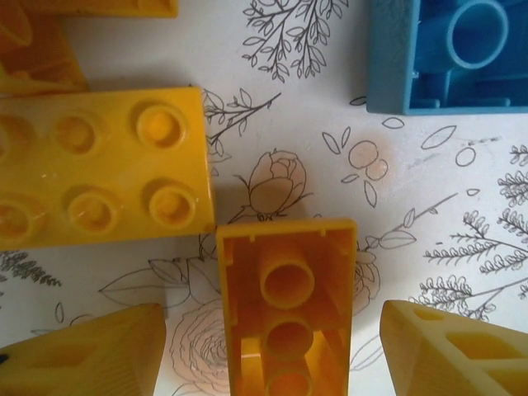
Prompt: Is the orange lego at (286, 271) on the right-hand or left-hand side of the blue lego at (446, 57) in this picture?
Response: left

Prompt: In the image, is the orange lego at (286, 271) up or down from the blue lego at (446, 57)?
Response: down

